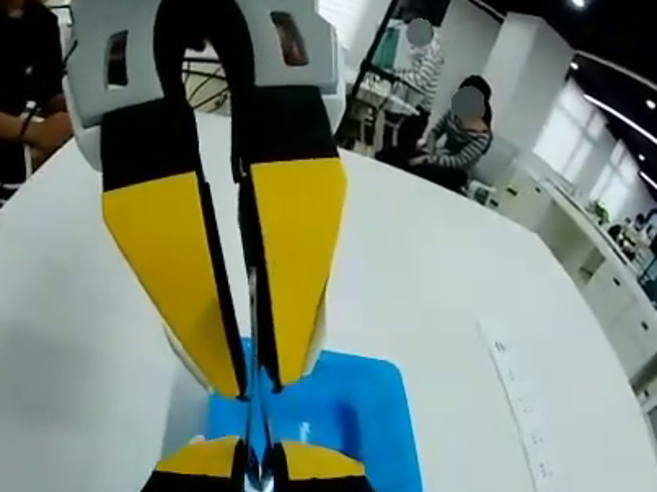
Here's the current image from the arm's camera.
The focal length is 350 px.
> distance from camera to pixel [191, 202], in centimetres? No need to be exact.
6 centimetres
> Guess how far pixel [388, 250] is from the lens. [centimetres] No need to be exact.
45 centimetres
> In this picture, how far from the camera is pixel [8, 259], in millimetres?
199 millimetres
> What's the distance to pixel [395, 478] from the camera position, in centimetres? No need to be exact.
17 centimetres
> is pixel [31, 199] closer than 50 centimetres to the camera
yes
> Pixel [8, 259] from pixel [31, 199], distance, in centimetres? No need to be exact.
10 centimetres
